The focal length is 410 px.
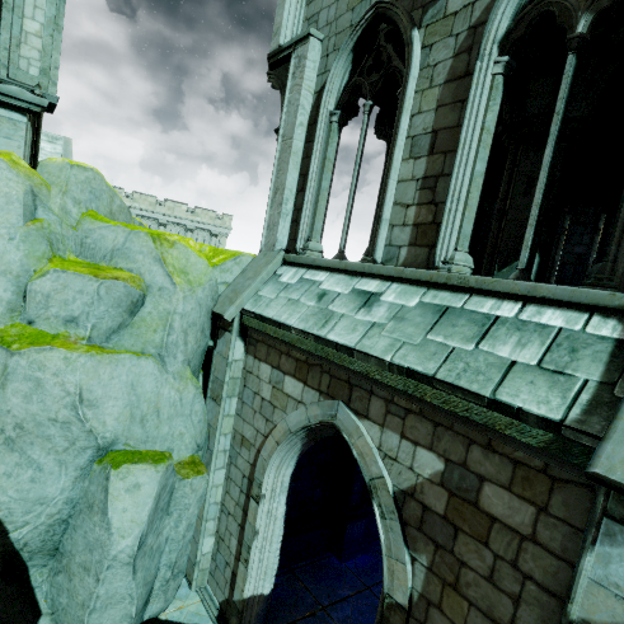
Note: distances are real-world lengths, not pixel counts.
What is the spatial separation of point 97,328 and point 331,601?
25.7ft

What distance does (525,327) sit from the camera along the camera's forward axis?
4.55 meters

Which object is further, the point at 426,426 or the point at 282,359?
the point at 282,359

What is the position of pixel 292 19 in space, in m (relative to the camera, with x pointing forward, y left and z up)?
(8.77, 0.44, 6.24)

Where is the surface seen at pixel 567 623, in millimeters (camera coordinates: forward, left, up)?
(3408, -2036, -2505)

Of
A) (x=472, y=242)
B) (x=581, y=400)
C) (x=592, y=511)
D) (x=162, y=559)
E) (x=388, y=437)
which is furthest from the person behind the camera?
(x=472, y=242)

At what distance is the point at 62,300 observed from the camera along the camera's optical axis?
630cm

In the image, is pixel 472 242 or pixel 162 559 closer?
pixel 162 559

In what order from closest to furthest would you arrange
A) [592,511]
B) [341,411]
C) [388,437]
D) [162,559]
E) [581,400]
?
[592,511] < [581,400] < [388,437] < [341,411] < [162,559]

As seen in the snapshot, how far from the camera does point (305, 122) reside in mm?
8390

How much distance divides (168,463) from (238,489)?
2.24 m

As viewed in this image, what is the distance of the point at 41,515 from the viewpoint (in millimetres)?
6027

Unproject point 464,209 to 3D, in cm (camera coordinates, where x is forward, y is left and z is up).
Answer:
(565, -201, 138)

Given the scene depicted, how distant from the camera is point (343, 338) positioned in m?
5.83

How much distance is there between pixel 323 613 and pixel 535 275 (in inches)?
322

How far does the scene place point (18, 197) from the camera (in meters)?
6.48

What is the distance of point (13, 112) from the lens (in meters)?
6.90

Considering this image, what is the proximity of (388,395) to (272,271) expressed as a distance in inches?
153

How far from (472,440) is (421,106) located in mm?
4820

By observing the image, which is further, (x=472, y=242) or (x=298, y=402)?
(x=472, y=242)

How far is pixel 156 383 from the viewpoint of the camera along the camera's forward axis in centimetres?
687

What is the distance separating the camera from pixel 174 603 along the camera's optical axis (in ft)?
27.2

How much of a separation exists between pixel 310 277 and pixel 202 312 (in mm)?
2218
